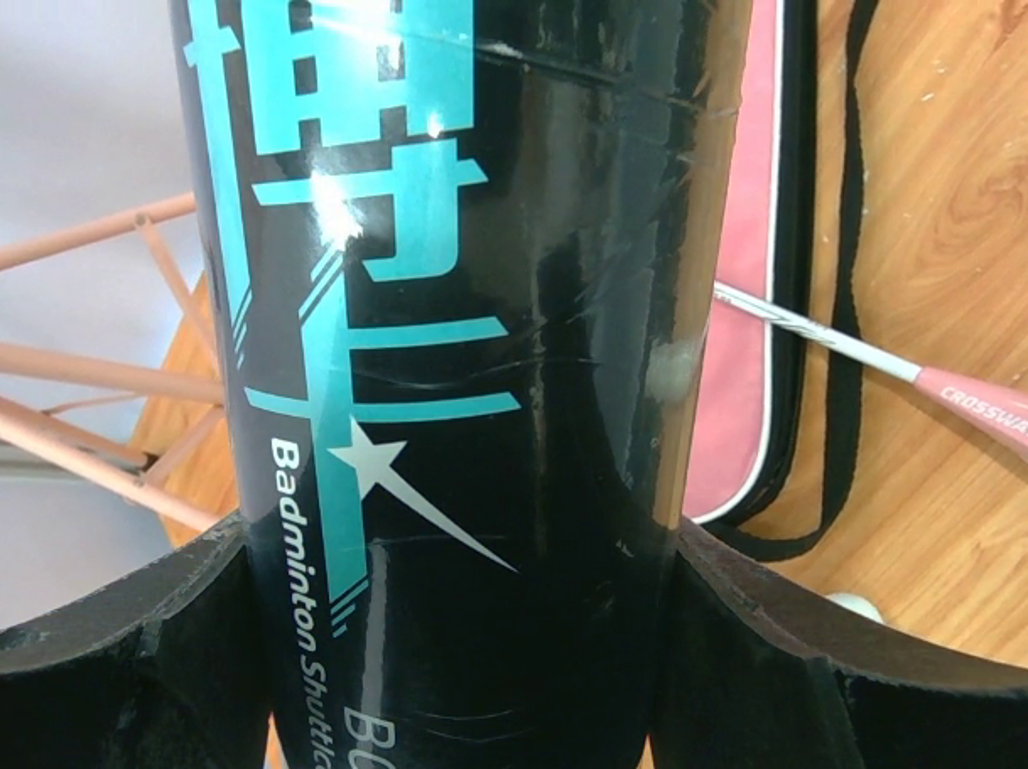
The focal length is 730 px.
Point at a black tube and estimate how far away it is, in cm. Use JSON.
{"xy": [459, 152], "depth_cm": 6.3}
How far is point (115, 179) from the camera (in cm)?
62.5
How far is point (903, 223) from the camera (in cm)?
28.9
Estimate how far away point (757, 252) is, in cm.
31.5
